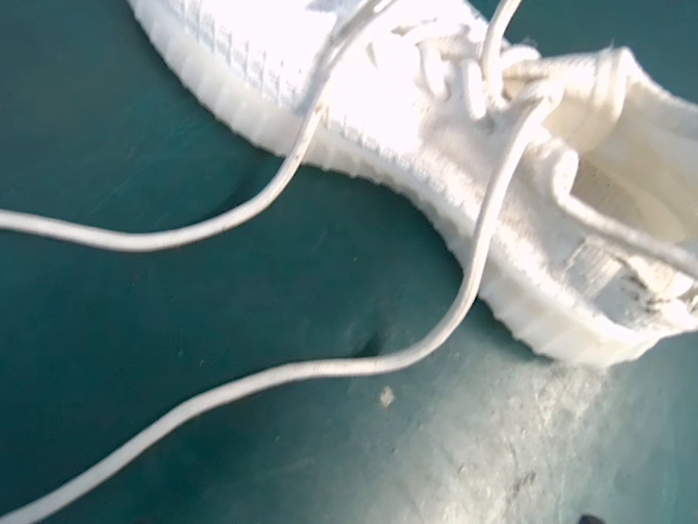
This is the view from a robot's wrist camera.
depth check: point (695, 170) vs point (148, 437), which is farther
point (148, 437)
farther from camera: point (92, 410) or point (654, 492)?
point (654, 492)
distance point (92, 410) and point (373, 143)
11.9cm
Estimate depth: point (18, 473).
15.7cm
